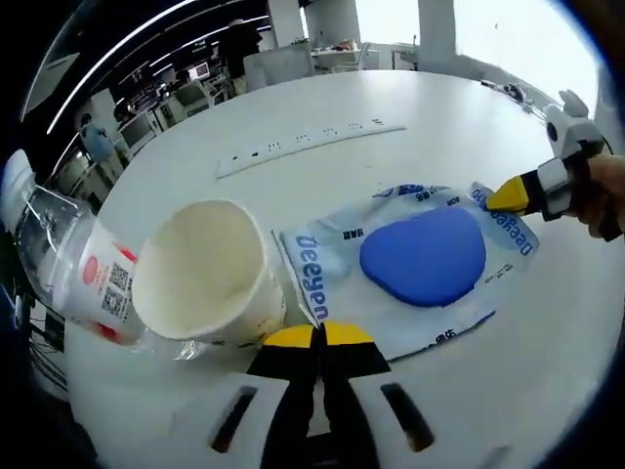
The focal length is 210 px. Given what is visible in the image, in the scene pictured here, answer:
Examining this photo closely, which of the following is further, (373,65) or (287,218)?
(373,65)

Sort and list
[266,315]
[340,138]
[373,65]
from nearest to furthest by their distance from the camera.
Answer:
[266,315], [340,138], [373,65]

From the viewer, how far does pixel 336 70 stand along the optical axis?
204.9cm

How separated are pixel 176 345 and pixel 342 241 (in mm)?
164

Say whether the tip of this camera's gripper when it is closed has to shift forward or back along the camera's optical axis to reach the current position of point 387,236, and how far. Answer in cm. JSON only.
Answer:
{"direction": "forward", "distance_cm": 2.3}

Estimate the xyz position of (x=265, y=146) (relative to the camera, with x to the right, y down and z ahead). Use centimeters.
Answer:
(-8.2, -13.1, 28.7)

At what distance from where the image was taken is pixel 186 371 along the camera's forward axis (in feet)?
0.354

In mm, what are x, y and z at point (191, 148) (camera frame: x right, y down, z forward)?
(-277, -183, 359)

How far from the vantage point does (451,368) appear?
9.1 centimetres

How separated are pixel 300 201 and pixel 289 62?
137.9cm

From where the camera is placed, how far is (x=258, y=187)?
0.739 feet

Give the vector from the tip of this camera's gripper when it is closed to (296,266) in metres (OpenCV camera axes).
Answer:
(-0.012, -0.028, 0.009)

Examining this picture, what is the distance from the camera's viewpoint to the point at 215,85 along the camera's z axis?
6.692ft

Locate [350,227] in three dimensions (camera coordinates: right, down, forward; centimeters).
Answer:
(2.4, -0.4, 15.8)

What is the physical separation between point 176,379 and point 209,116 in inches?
26.51

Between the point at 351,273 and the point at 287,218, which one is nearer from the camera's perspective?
the point at 351,273

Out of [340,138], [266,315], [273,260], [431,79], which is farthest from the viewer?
[431,79]

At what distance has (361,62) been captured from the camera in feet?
6.300

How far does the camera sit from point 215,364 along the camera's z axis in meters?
0.113

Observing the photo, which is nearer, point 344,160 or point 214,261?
point 214,261

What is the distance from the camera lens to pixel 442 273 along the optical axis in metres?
0.122

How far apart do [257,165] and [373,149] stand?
0.153 metres

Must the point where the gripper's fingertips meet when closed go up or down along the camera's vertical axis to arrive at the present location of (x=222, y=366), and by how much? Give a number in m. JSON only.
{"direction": "down", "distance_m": 0.045}

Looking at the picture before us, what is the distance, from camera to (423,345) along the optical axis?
97mm

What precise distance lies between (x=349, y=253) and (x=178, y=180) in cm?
30.9

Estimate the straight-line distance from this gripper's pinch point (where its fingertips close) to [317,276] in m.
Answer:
0.024

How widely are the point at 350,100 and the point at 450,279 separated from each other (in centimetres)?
41.8
